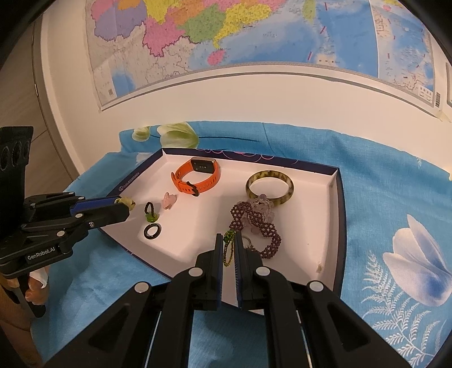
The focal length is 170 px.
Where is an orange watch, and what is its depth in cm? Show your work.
Pixel: (206, 165)
Edge pixels: (178, 189), (217, 162)
Apparent span = sqrt((217 - 178)^2 + (189 - 162)^2) = 47 px
Physical span ≈ 6.7 cm
Depth = focal length * physical span / apparent span = 170 * 6.7 / 47 = 24.2 cm
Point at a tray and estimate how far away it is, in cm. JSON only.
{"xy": [310, 222], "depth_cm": 17.2}
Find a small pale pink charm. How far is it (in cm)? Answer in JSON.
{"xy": [168, 199], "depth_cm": 22.2}
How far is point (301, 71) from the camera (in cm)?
20.1
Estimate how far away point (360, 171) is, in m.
0.224
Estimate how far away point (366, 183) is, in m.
0.196
